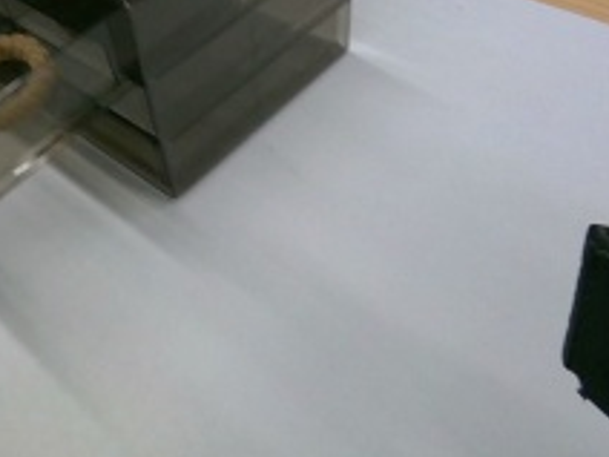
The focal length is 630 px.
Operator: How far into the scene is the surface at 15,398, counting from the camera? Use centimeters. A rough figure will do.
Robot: 23 cm
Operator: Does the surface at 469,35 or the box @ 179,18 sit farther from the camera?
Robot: the surface at 469,35
